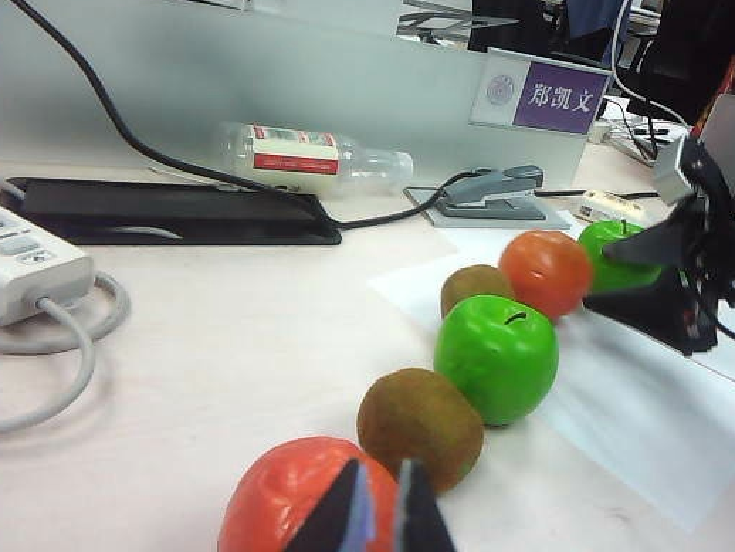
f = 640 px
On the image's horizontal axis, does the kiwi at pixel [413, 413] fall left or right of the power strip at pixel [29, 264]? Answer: right
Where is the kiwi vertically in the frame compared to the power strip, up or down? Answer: down
